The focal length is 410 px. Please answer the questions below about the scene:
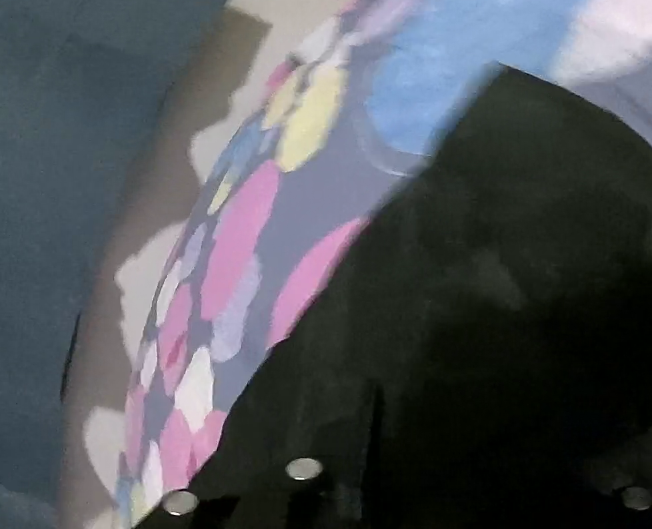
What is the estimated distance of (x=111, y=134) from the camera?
60.6 centimetres

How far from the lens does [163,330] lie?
23.99 inches

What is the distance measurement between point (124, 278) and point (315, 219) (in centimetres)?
62.8

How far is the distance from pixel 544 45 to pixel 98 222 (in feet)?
2.37

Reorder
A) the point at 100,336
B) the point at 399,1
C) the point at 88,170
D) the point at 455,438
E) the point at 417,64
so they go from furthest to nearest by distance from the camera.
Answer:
the point at 100,336 > the point at 88,170 > the point at 399,1 > the point at 417,64 > the point at 455,438

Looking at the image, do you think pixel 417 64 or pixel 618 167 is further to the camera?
pixel 417 64

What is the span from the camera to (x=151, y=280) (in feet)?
2.54

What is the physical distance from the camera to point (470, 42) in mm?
195

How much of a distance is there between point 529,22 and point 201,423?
375 mm

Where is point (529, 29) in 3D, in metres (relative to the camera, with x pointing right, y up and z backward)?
(0.091, 0.117, -0.156)

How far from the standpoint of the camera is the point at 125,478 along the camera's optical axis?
61.3 centimetres

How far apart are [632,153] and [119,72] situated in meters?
0.77

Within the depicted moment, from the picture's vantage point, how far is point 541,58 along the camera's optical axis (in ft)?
0.47

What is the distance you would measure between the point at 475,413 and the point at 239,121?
2.743 ft

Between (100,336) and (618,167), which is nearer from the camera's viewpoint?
(618,167)

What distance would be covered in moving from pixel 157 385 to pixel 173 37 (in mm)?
604

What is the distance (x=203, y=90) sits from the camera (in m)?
0.79

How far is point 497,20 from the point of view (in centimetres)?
18.2

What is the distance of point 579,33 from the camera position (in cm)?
12.8

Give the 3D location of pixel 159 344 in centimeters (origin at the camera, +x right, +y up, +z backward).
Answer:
(-27.2, -12.2, -61.0)

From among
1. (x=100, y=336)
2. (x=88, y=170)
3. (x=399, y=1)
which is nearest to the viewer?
(x=399, y=1)

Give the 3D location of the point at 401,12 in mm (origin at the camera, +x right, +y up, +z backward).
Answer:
(54, 222, -307)

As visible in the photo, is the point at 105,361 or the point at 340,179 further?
the point at 105,361
